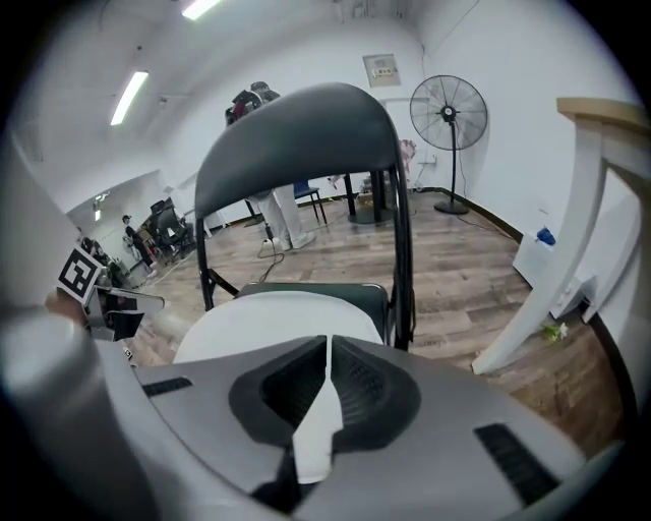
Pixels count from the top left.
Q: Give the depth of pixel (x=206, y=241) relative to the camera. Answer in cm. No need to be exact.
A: 267
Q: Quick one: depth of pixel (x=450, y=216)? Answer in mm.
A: 1300
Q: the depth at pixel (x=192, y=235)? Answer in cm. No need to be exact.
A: 270
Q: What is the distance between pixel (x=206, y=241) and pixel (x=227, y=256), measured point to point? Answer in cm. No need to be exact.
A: 165
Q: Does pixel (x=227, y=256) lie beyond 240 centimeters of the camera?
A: nope
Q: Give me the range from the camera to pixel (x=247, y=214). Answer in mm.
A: 3026
